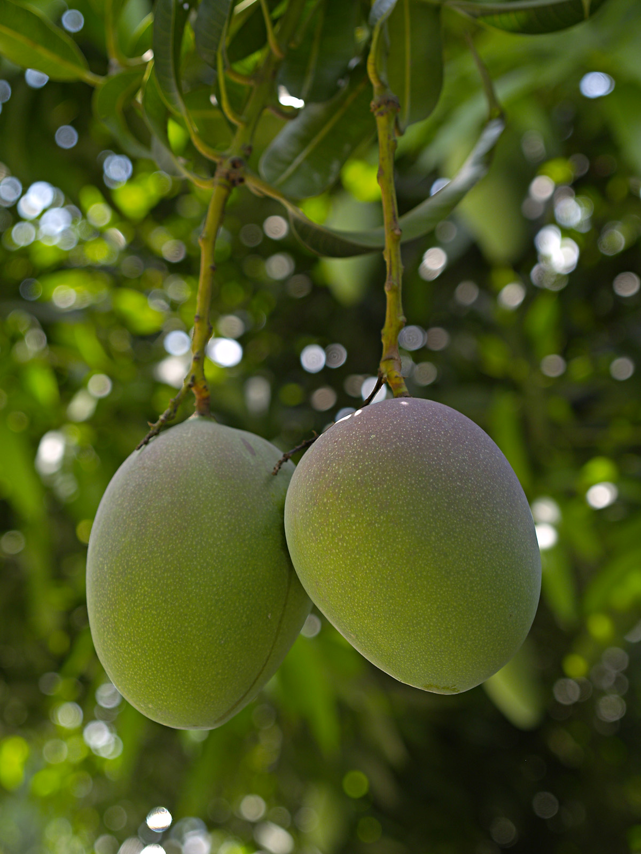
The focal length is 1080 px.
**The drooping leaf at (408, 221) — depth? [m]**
~0.450 metres

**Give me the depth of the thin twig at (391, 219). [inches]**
~14.5 inches

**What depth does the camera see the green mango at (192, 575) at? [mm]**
~367 millimetres

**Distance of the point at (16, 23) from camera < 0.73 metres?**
yep

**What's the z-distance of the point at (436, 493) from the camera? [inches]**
~13.5 inches

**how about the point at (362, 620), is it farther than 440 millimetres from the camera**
nope

